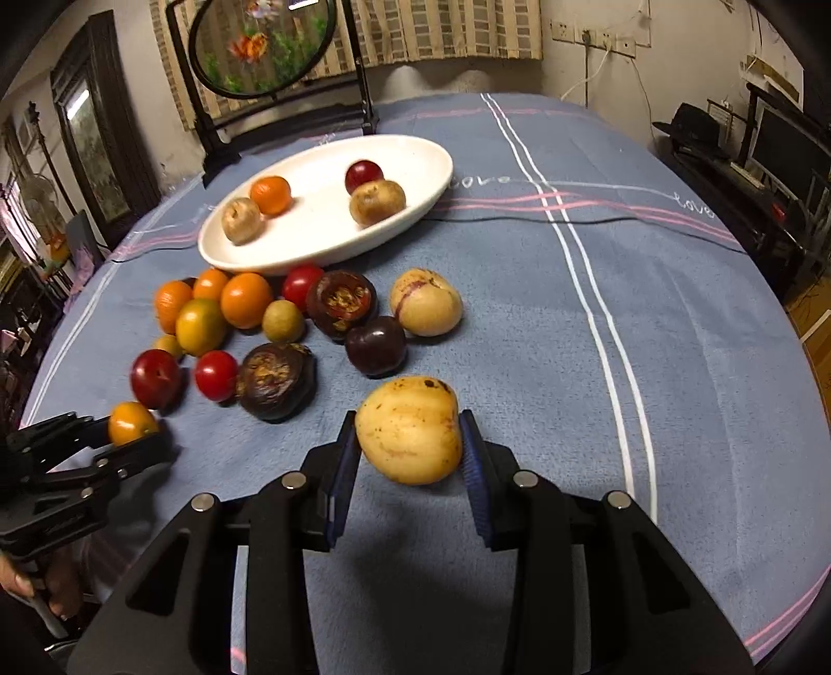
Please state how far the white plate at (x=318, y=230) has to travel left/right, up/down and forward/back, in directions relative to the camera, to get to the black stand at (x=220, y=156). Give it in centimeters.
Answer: Left: 31.8 cm, up: 28.8 cm, forward: 23.8 cm
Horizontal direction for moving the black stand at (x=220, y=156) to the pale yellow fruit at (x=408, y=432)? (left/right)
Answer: Right
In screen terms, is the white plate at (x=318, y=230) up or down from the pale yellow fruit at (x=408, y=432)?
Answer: Up
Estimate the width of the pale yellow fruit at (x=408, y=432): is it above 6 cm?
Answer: No
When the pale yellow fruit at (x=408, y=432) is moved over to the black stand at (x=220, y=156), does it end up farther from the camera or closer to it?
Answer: Farther
